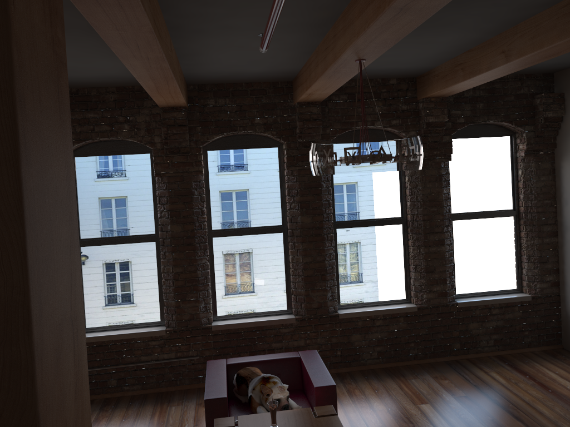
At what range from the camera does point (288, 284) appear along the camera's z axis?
582cm

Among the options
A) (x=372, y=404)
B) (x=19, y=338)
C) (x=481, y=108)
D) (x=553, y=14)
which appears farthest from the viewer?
(x=481, y=108)

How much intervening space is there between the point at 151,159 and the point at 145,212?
607mm

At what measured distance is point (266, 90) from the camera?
5.54 metres

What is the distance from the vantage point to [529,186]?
19.9 feet

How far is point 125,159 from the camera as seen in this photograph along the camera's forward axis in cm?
559

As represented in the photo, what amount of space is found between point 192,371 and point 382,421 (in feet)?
7.14

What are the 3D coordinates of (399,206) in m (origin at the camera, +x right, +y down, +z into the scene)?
(1.40, 0.19, 6.02)

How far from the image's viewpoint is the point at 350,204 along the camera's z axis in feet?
19.5

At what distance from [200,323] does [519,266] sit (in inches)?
157

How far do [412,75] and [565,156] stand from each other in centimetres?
211

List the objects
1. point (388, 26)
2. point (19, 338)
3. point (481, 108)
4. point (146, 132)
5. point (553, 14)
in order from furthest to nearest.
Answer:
1. point (481, 108)
2. point (146, 132)
3. point (553, 14)
4. point (388, 26)
5. point (19, 338)

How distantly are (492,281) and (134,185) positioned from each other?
4499mm

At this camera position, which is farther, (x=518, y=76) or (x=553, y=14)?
(x=518, y=76)

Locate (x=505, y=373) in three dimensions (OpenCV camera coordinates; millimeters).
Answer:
(2435, 2029, 5455)

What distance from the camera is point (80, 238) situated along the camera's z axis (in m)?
5.54

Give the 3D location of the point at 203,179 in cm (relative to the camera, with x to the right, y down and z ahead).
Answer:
(-92, -13, 558)

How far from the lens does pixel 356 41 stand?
3.04m

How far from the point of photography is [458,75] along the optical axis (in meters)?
4.76

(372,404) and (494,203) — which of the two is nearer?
(372,404)

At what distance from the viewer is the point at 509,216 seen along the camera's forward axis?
6.17m

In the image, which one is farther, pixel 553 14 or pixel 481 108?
pixel 481 108

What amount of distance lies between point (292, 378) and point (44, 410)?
4.13m
